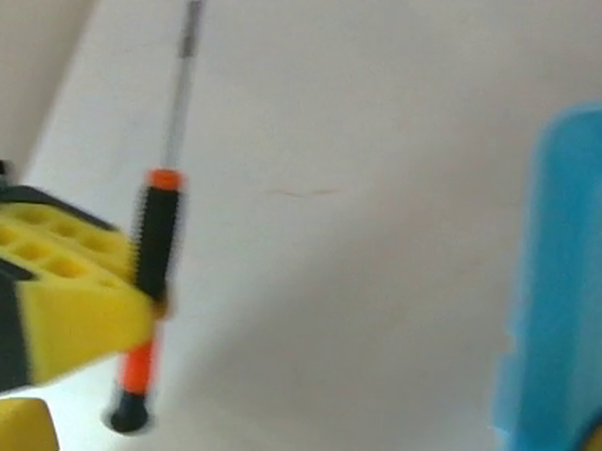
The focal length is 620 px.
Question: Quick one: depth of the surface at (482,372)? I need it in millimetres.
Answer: Approx. 343 millimetres.

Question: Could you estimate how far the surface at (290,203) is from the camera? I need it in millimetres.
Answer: Approx. 473 millimetres.

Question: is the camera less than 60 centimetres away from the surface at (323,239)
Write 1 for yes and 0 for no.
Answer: 1

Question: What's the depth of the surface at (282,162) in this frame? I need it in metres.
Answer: Approx. 0.491 metres.

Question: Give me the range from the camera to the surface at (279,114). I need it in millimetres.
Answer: Approx. 508 millimetres.

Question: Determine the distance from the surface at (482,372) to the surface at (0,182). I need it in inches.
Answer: Approx. 10.1 inches.

